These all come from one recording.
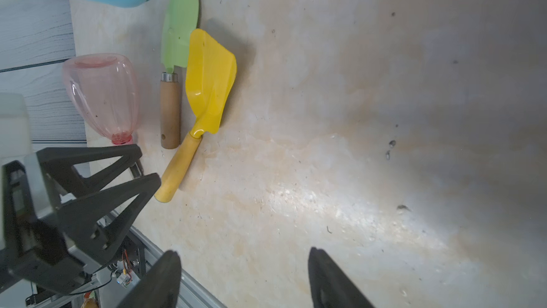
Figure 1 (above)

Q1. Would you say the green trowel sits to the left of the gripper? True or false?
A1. true

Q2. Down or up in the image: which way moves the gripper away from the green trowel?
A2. down

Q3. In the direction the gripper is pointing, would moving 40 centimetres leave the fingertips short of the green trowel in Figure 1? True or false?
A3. false

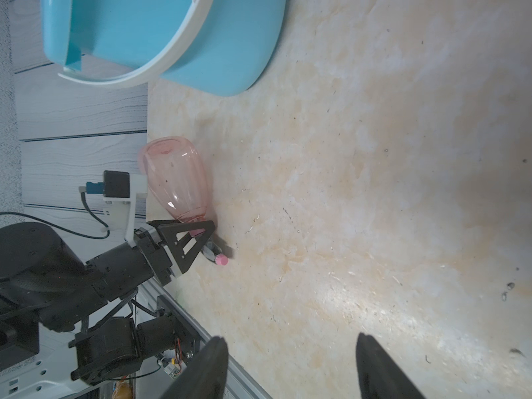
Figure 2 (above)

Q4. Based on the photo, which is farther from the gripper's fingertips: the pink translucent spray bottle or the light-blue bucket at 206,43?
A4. pink translucent spray bottle

